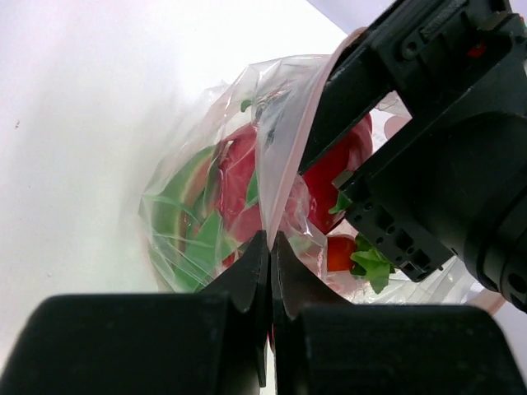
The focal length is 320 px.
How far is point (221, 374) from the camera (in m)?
0.037
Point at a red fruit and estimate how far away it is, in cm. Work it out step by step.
Location: (341, 246)
Endpoints: (341, 235), (341, 270)
Apparent size = 270 - 235 = 35 px
Actual size: about 1.9 cm
Distance = focal length * actual size / apparent size = 320 * 1.9 / 35 = 17.4 cm
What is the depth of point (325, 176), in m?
0.175
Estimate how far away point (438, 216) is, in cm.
11.9
